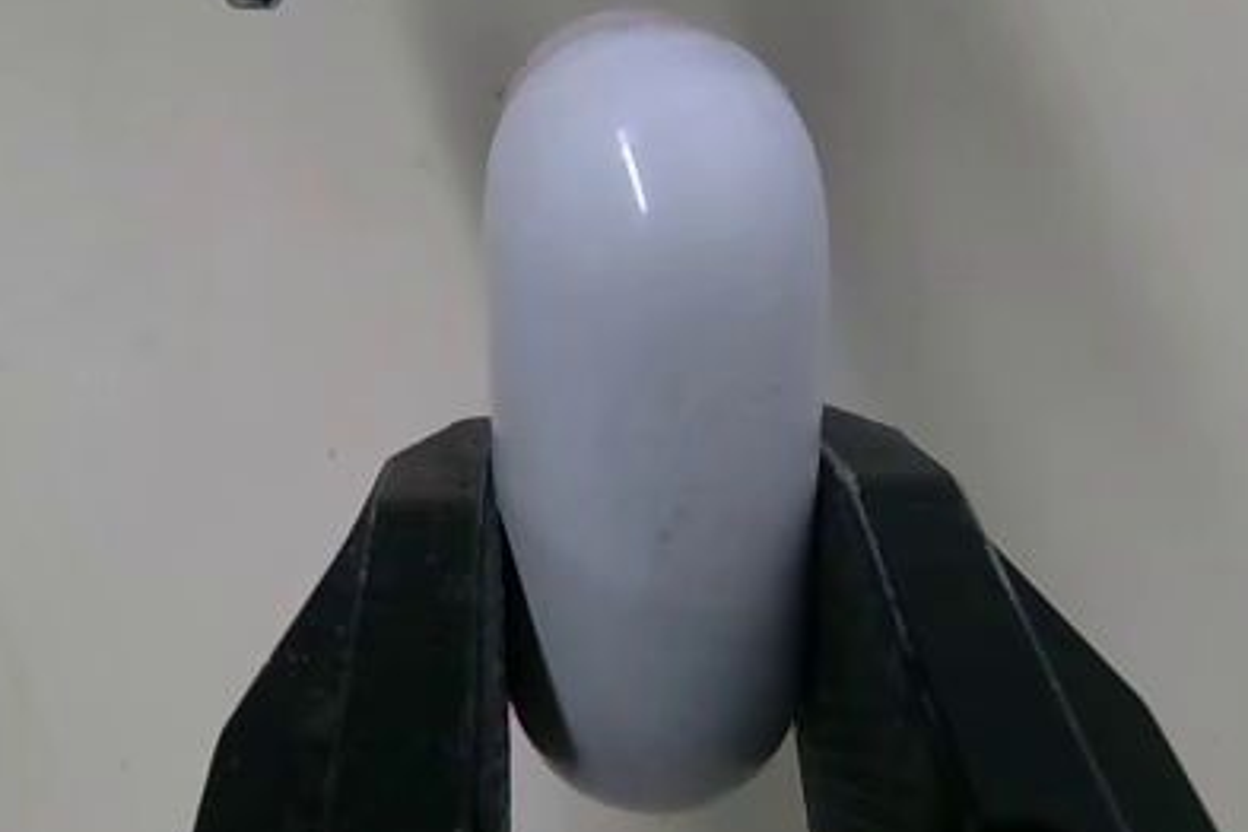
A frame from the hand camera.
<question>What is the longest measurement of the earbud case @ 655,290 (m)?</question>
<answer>0.050 m</answer>
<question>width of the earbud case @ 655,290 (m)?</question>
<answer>0.020 m</answer>
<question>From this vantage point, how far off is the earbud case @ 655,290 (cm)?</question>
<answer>6.9 cm</answer>
